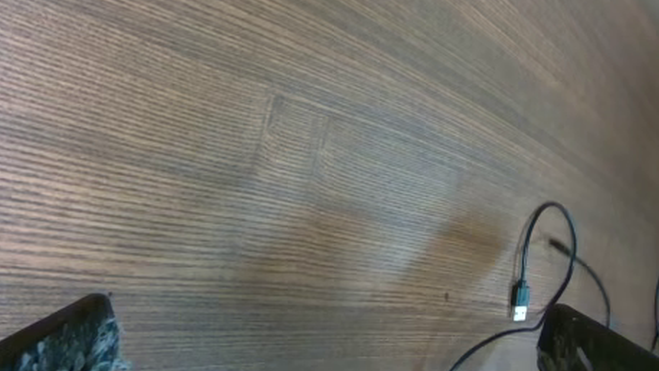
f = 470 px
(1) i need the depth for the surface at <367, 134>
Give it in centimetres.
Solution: ~27.6 centimetres
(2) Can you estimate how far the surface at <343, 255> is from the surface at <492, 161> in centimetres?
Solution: ~16.4 centimetres
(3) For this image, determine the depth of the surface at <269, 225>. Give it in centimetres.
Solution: ~23.9 centimetres
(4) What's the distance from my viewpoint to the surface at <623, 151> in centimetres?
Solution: ~55.0 centimetres
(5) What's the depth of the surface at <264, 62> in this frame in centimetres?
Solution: ~22.7 centimetres
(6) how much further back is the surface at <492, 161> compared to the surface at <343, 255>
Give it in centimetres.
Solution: ~9.4 centimetres
